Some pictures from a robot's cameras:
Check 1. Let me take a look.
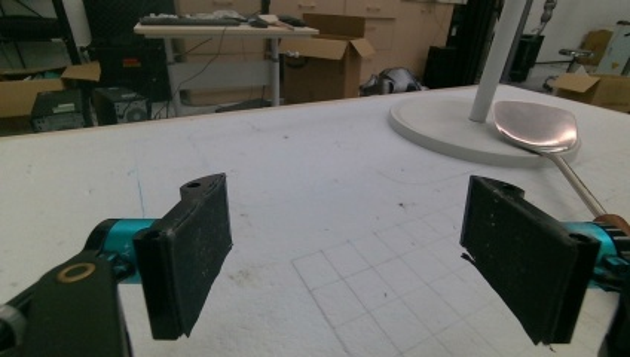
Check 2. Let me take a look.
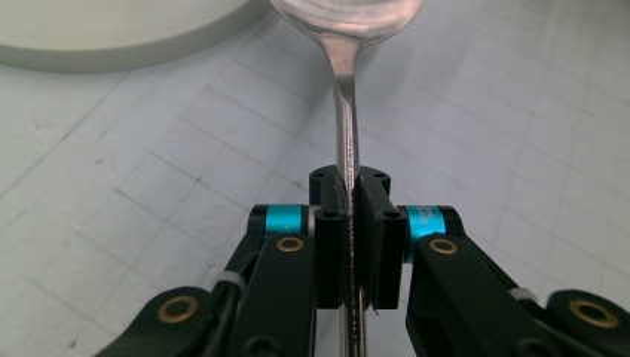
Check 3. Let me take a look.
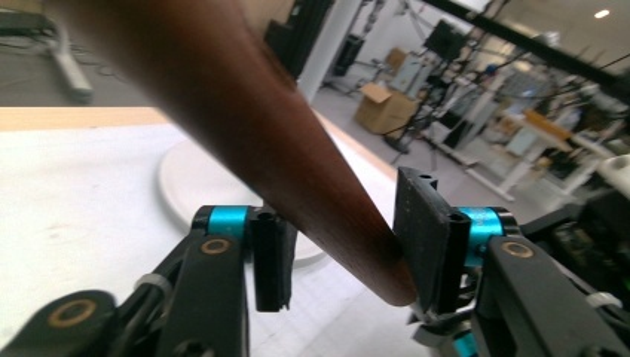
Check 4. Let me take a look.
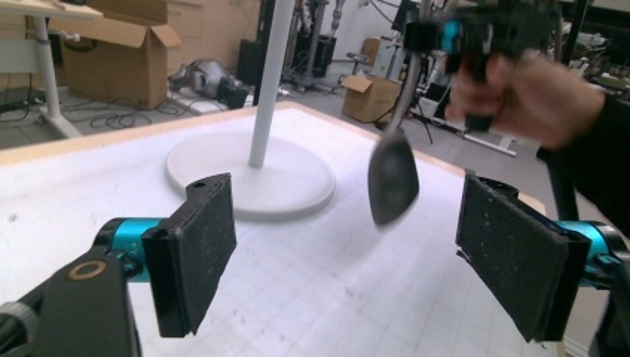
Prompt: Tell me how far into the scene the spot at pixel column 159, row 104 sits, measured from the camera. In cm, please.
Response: about 221.9 centimeters

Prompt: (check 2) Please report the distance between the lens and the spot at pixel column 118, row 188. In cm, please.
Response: about 12.5 centimeters

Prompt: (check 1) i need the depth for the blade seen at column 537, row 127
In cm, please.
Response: about 33.3 centimeters

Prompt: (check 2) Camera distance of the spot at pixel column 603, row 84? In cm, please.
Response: about 18.0 centimeters

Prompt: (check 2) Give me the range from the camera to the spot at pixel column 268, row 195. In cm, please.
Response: about 13.2 centimeters

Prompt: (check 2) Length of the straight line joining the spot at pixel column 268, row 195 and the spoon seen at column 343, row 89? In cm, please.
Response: about 5.3 centimeters

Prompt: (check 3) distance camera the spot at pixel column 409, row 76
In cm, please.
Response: about 353.8 centimeters

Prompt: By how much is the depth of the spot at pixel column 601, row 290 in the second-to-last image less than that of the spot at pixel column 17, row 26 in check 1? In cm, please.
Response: 189.7 centimeters

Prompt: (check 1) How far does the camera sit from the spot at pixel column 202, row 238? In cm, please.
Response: about 8.2 centimeters

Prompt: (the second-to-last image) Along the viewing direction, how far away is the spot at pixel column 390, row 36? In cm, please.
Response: about 384.1 centimeters

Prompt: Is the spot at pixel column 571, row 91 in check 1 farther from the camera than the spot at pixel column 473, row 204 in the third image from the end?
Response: yes

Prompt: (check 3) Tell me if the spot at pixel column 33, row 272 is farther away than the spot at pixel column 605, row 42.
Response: no

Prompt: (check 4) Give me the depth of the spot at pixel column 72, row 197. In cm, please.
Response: about 29.9 centimeters

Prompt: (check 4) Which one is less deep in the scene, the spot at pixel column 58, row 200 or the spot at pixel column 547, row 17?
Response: the spot at pixel column 547, row 17

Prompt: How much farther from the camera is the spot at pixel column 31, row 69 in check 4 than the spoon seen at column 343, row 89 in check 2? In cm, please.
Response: 138.2 centimeters

